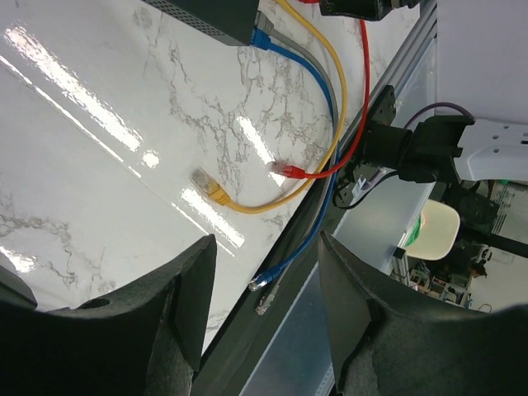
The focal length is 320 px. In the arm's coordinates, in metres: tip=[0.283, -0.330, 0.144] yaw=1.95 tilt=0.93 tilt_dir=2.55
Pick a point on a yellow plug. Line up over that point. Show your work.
Yellow plug: at (204, 181)
Spot straight below the gripper: (127, 175)
Offset right in the picture ≈ 0.069 m
Offset up in the picture ≈ -0.024 m
Picture right, in the arm's axes = (cos(yaw), sin(yaw)) = (cos(1.95), sin(1.95)) = (-0.370, 0.929)
Picture up, in the arm's axes = (-sin(yaw), cos(yaw)) = (-0.929, -0.370)
Move = offset right × picture right + offset up × picture up = 0.069 × (-0.370, 0.929) + (-0.024) × (-0.929, -0.370) = (-0.003, 0.073) m
Target = tip + move = (0.283, -0.330) + (-0.003, 0.073) = (0.280, -0.257) m
Length of the move = √((-0.003)² + 0.073²) = 0.073 m
Lined up before moving (within 0.02 m)? 0.073 ≥ 0.02, so no
